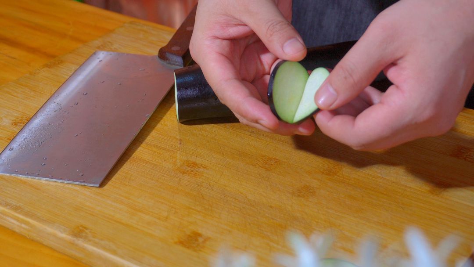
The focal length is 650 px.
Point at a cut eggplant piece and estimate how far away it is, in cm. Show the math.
Position in the image: (294, 91)
Edges: (283, 120), (303, 66)
Size in the image = √((303 − 283)² + (120 − 66)²) = 58 px
True size ≈ 4.3 cm
Distance from the camera = focal length × true size / size in the image = 650 × 4.3 / 58 = 48.2 cm
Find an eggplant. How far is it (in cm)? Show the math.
Position in the image: (210, 105)
Edges: (176, 101), (383, 75)
Size in the image = √((383 − 176)² + (101 − 75)²) = 209 px
True size ≈ 17.6 cm
Distance from the camera = focal length × true size / size in the image = 650 × 17.6 / 209 = 54.7 cm
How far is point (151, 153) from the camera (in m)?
0.529
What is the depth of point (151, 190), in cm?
49.7
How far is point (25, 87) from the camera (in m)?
0.594
